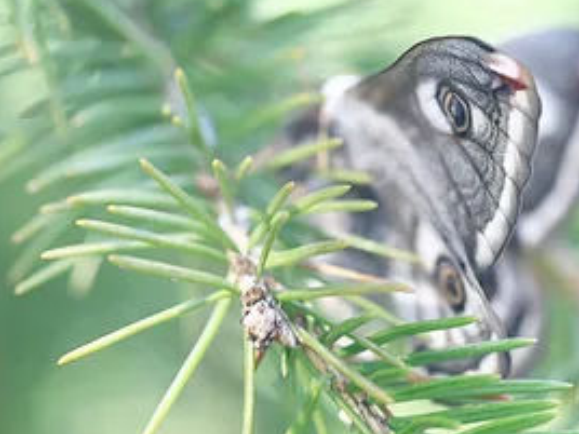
[request] Let me know the depth of the butterfly seen at column 472, row 171. Tell me briefly.
[reply] 18.3 centimetres or so.
[request] At what distance from the camera does the green pine needle seen at column 184, row 372 appear? Tell me briefly.
[reply] Estimated at 17.4 centimetres.
[request] Could you figure out which of the point at column 569, row 262 and the point at column 500, row 217 is farther away? Tell me briefly.
[reply] The point at column 569, row 262 is farther.
